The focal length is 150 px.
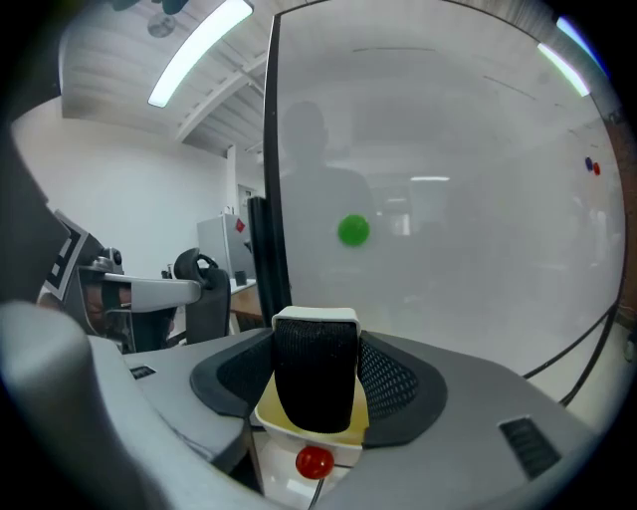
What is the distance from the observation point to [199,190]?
1.98m

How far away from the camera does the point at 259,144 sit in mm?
2463

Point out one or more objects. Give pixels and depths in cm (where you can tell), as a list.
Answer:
- red ball-shaped knob (315, 461)
- eraser (315, 374): 8.1 cm

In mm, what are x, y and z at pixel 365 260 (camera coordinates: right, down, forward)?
(49, 7, 152)

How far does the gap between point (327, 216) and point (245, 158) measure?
10.878 ft

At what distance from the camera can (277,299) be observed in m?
0.17

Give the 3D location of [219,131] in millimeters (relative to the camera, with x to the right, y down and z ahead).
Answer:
(-1691, -2080, 1860)

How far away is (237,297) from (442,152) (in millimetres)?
1301

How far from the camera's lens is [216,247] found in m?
1.89

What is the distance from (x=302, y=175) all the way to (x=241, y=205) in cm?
282.7

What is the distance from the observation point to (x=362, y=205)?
0.14 metres

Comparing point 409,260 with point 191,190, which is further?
point 191,190

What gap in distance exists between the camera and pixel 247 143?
7.810ft

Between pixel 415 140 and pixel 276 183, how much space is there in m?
0.16

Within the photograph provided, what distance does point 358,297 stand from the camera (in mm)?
159

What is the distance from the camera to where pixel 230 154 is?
7.644 feet

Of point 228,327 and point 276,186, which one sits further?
point 228,327

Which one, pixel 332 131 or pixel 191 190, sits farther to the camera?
pixel 191 190
